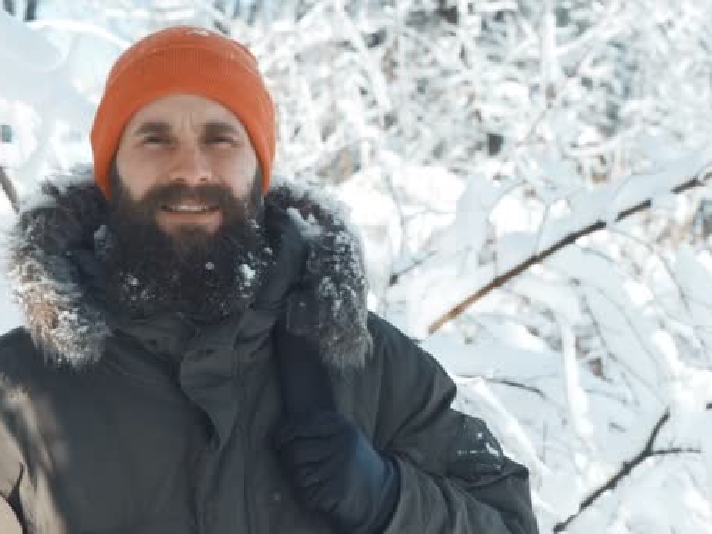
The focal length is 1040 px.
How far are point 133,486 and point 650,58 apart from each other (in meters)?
8.16

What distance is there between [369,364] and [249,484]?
0.33 metres

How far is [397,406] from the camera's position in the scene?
5.71 feet

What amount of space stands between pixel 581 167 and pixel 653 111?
232 cm

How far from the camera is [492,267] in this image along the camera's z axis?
113 inches

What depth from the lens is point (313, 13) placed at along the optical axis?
19.2 feet

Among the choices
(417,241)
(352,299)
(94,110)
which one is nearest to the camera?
(352,299)

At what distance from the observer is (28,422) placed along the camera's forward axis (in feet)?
4.75

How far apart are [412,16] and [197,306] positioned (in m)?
7.76

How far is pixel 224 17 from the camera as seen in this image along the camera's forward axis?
18.9 feet

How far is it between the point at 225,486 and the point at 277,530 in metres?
0.11

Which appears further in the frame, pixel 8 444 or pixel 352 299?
pixel 352 299

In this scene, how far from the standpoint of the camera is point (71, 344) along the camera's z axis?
146 centimetres

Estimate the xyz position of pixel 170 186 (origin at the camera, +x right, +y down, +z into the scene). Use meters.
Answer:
(-0.30, -0.13, 1.67)

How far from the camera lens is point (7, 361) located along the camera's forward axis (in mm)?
1500

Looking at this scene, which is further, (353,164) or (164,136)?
(353,164)

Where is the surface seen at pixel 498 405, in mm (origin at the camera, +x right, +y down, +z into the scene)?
(380, 368, 2779)

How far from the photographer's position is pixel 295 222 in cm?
179

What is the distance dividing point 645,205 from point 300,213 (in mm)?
1296

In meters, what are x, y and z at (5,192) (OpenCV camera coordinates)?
(-0.94, -0.20, 2.79)

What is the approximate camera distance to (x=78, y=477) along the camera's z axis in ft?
4.72

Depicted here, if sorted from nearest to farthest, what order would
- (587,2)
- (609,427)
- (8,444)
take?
(8,444), (609,427), (587,2)

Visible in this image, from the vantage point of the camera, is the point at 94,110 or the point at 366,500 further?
the point at 94,110
